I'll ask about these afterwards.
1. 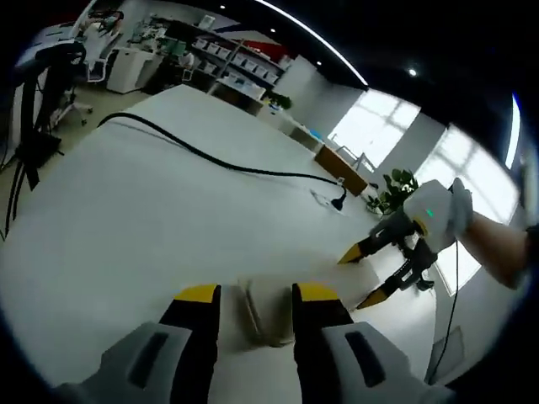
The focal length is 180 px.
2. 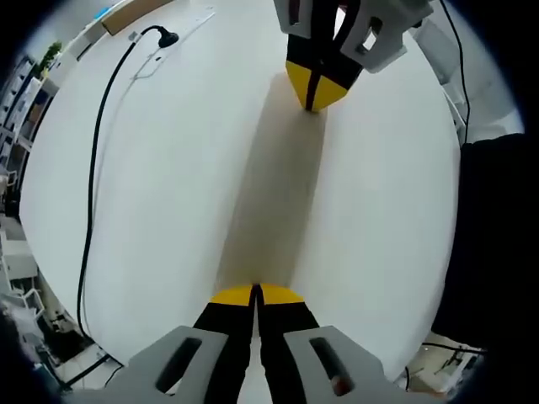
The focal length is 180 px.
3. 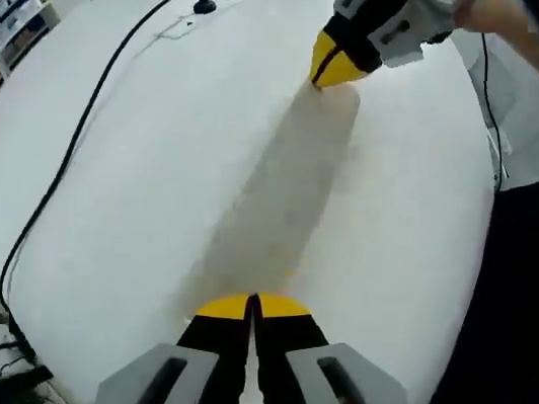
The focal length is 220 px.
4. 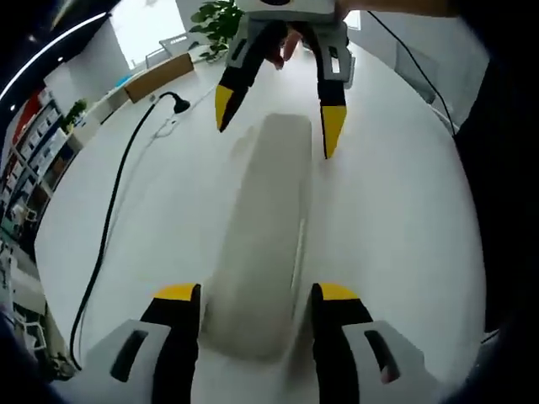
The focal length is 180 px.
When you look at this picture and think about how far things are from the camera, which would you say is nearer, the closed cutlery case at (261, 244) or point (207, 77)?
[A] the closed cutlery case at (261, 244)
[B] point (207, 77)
[A]
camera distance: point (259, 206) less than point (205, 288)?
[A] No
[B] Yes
[A]
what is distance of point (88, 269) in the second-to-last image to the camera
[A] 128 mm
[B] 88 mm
[A]
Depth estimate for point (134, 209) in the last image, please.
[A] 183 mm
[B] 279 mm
[A]
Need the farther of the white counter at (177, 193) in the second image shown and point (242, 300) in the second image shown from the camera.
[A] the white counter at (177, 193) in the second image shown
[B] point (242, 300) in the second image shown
[A]
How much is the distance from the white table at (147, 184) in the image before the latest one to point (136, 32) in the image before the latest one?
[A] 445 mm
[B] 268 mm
[B]
